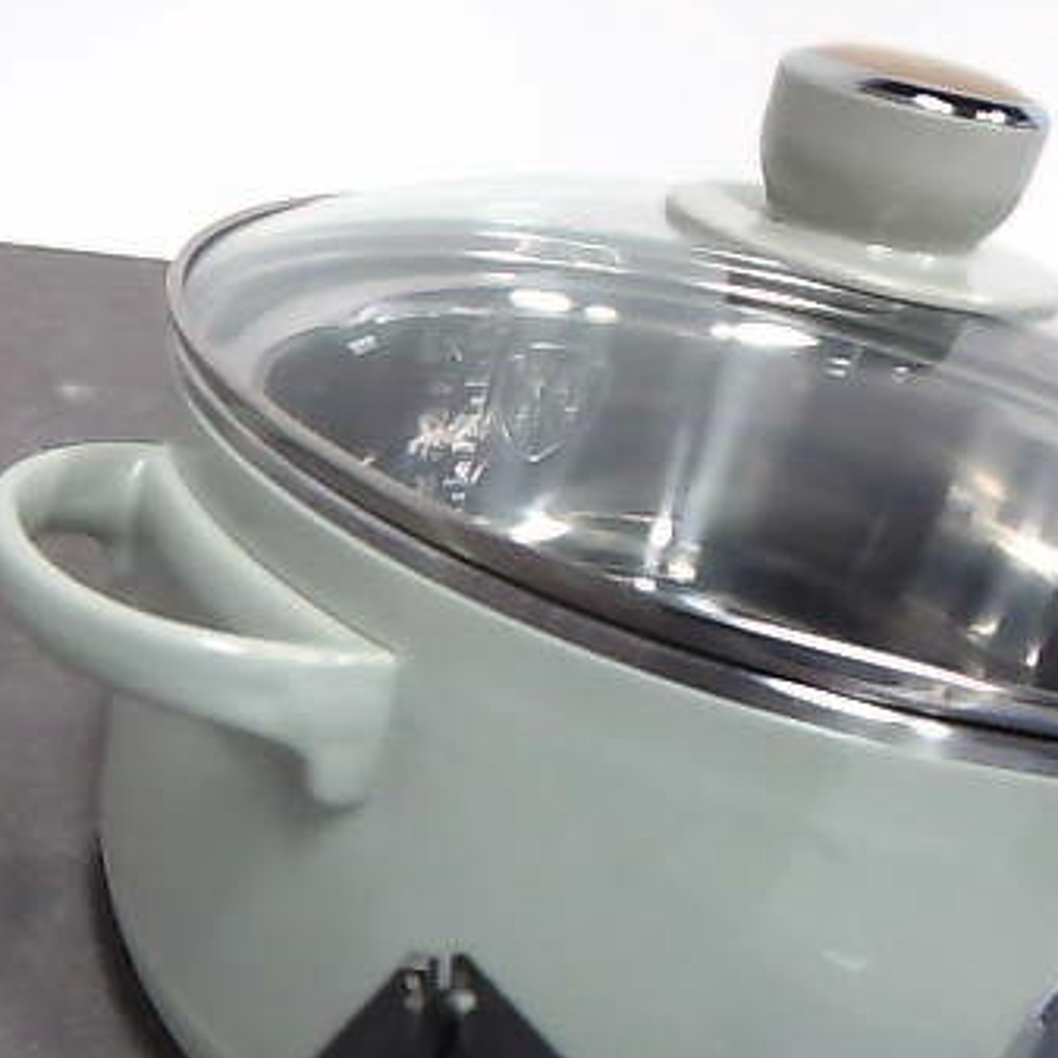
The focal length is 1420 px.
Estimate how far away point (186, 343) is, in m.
0.23
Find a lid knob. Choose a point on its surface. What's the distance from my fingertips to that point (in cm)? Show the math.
Where the fingertips would meet: pixel (437, 1002), depth ~ 13.3 cm
Lid knob: pixel (893, 149), depth ~ 23.0 cm
Ahead = object depth - fingertip depth = 23.0 - 13.3 = 9.7 cm
Right of the fingertips ~ 7.3 cm
Down from the fingertips ~ -11.8 cm
Total distance = sqrt(ahead**2 + right**2 + down**2) = sqrt(9.7**2 + 7.3**2 + (-11.8)**2) = 16.9 cm
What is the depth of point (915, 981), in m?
0.19
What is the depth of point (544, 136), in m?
0.77
